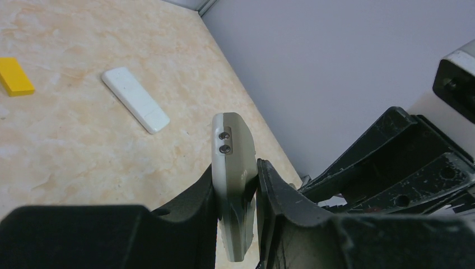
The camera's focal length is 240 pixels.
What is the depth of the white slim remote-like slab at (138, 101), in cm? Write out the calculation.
Actual span ≈ 13.2 cm
Edge pixels: (111, 70), (162, 127)
Apparent span = √((162 − 111)² + (127 − 70)²) = 76 px
Distance = focal length × actual span / apparent span = 240 × 13.2 / 76 = 41.7 cm
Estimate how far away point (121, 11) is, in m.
0.541
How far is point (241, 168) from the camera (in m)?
0.114
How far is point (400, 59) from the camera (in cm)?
67.7
